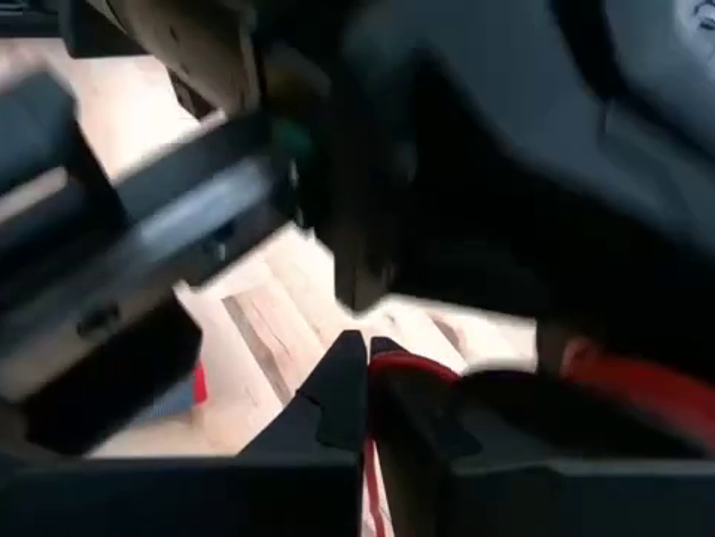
<question>How far does the camera sit from point (431, 407)?
(a) 72 mm
(b) 51 mm</question>
<answer>(a)</answer>
<question>How far does the camera sit from point (475, 358)?
(a) 707 mm
(b) 340 mm</question>
<answer>(b)</answer>
<question>How far does the camera sit from point (145, 230)?
(a) 66 mm
(b) 116 mm</question>
<answer>(a)</answer>
<question>How far does the camera sit from point (639, 70)?
(a) 30 mm
(b) 105 mm
(c) 69 mm
(d) 45 mm</question>
<answer>(c)</answer>
<question>How far does the camera sit from point (507, 312)?
(a) 45 mm
(b) 85 mm</question>
<answer>(b)</answer>
